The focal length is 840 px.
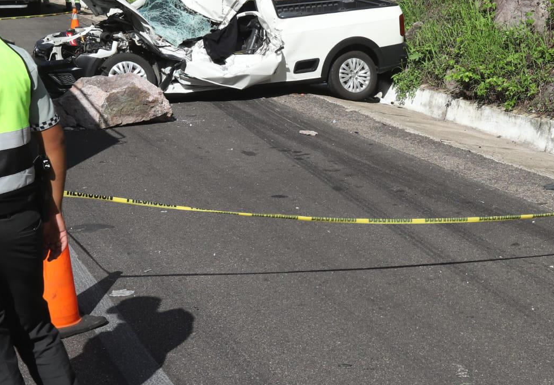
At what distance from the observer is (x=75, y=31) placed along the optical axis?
39.6 feet

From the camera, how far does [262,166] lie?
8.67m

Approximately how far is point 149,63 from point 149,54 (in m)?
0.19

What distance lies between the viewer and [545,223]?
6.93m

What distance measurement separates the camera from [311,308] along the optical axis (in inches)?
200

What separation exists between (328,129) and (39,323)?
7.61 meters

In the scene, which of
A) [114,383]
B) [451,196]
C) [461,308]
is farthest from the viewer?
[451,196]

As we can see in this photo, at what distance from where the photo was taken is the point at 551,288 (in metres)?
5.50

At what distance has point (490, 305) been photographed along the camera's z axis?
17.1 feet

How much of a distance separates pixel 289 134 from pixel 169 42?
2.50 metres

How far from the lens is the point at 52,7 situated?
26.8m

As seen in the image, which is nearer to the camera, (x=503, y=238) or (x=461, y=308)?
(x=461, y=308)

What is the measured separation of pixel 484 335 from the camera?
188 inches

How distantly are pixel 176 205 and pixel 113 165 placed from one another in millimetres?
1864

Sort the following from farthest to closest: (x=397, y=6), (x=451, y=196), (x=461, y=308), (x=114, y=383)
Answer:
(x=397, y=6), (x=451, y=196), (x=461, y=308), (x=114, y=383)

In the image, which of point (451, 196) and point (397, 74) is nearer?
point (451, 196)

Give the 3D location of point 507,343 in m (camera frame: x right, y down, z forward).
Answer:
(1.27, 0.84, 4.66)

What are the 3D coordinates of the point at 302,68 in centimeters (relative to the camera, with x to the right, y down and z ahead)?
(37, -178, 1217)

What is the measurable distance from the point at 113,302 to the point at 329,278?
1.43 m

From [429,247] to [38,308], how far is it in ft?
12.1

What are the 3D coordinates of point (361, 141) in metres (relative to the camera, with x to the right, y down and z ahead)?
(0.99, -0.60, 9.93)

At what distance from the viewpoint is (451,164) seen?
8917 millimetres

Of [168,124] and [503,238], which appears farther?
[168,124]
